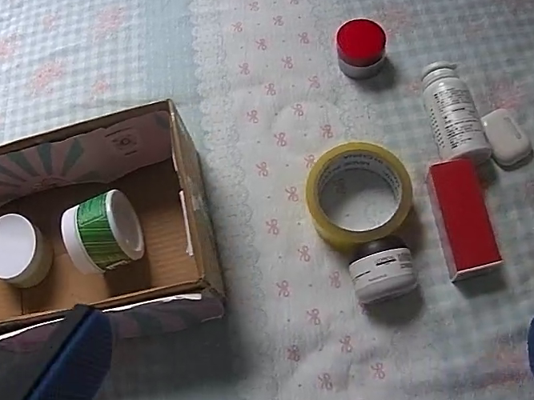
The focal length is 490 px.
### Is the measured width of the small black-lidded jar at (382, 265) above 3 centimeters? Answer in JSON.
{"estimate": true}

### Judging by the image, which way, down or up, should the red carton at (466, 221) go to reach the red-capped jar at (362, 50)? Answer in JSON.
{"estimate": "up"}

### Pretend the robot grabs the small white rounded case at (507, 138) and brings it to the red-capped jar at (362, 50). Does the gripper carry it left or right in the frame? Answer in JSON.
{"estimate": "left"}

